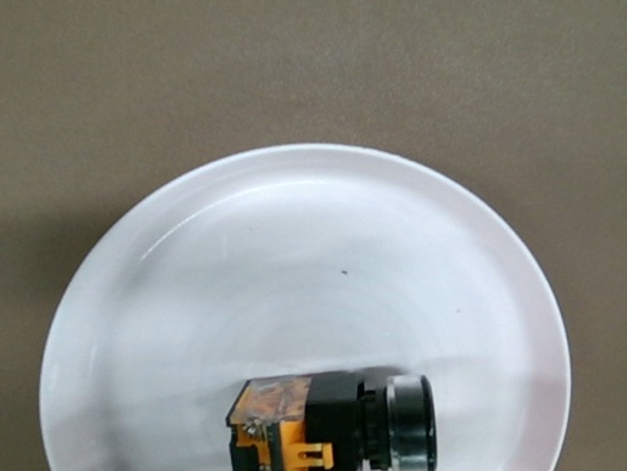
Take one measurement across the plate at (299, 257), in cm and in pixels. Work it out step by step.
True span ≈ 18.2 cm
Edges: (41, 385), (569, 371)
Span in pixels = √((569 - 41)² + (385 - 371)²) = 528 px
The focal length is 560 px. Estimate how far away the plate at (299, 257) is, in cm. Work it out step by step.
Distance = focal length × true span / span in pixels = 560 × 18.2 / 528 = 19.3 cm
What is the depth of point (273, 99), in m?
0.187
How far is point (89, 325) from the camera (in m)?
0.186
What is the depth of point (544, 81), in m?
0.196
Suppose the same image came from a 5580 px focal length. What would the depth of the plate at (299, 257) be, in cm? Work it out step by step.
Distance = focal length × true span / span in pixels = 5580 × 18.2 / 528 = 192.3 cm
